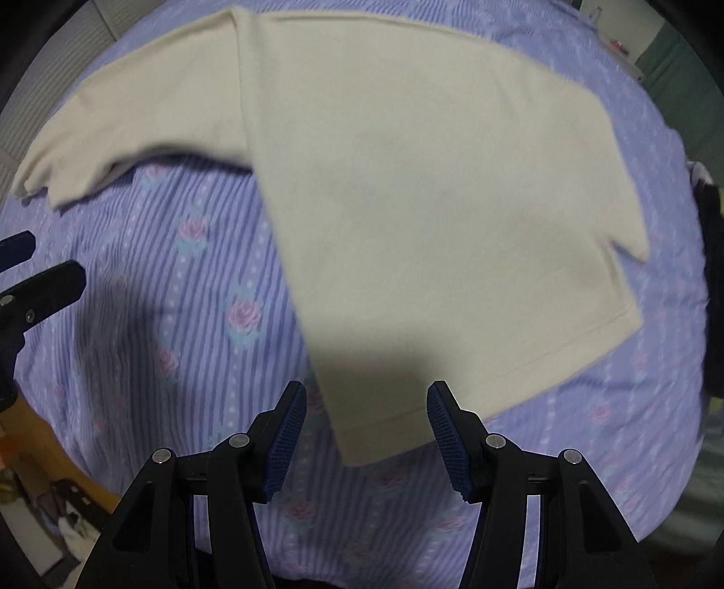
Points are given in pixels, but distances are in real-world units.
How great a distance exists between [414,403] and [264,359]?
0.088 m

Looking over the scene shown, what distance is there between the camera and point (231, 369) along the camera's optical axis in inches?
5.88

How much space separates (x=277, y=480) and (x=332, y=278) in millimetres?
105

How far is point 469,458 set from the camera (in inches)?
2.73

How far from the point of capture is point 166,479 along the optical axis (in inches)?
2.03

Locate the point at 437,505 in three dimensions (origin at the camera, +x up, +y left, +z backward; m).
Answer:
(-0.126, -0.047, -0.147)

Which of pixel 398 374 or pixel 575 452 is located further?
pixel 398 374

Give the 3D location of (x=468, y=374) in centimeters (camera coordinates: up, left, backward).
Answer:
(-3.5, -5.8, -14.7)

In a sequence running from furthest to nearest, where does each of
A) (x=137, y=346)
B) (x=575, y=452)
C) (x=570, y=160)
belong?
(x=570, y=160) → (x=137, y=346) → (x=575, y=452)

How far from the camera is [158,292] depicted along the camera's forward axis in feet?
0.475

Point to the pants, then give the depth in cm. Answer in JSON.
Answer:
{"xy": [430, 204], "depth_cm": 15.4}

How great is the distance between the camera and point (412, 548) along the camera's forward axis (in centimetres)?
14.5

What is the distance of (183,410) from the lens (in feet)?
0.472

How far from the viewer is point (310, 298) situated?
5.89 inches

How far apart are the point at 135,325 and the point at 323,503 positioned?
17.2 cm

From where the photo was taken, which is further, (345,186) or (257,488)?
(345,186)

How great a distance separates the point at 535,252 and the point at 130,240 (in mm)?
282

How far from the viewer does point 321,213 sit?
15.0cm
